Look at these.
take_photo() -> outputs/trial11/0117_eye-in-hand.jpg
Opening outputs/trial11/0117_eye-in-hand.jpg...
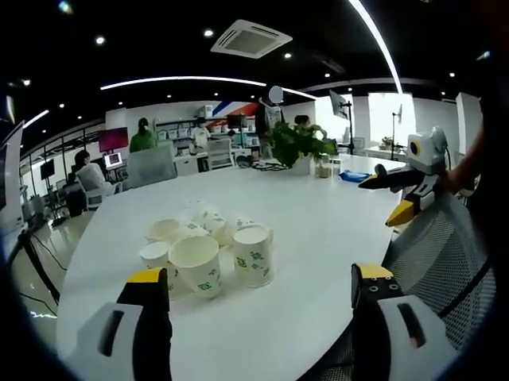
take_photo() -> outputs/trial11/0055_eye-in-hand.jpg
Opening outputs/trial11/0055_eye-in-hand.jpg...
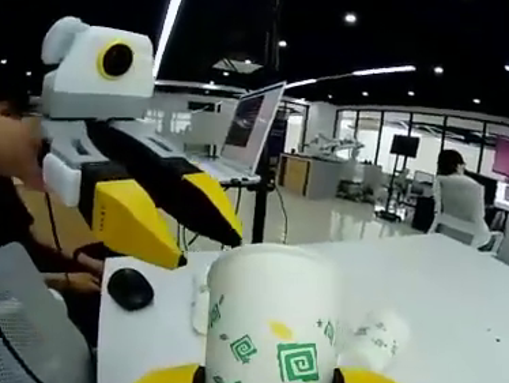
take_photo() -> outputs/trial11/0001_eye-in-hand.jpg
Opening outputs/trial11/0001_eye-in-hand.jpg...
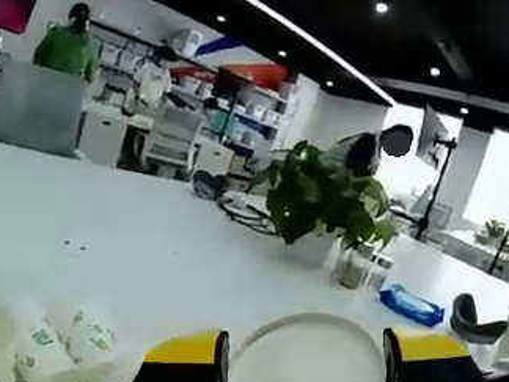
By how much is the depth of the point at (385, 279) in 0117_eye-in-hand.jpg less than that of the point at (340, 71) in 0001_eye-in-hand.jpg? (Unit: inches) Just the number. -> 230.1
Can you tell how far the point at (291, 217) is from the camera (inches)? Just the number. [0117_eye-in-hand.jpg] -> 17.9
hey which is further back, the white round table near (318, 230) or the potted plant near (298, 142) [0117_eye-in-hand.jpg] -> potted plant
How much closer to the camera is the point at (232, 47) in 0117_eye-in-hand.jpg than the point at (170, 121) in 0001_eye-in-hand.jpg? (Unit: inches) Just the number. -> 42.7
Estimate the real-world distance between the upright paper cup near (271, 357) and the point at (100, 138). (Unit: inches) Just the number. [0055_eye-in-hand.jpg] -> 6.6
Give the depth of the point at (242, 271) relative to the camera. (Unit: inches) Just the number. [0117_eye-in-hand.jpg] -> 9.2
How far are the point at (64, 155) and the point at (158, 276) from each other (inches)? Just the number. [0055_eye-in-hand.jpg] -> 16.2
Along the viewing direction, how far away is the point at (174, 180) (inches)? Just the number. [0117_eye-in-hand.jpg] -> 40.5
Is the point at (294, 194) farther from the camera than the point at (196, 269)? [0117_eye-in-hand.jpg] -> Yep
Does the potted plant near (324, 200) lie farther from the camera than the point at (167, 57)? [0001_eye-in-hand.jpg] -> Nope
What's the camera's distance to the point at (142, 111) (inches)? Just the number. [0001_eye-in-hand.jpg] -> 142.8
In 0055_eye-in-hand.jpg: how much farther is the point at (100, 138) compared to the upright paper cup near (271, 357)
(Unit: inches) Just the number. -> 3.4
